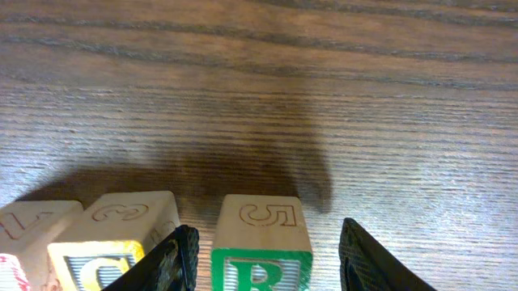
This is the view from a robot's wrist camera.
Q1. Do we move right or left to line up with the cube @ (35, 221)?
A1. Left

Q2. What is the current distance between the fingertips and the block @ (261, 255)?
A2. 19 millimetres

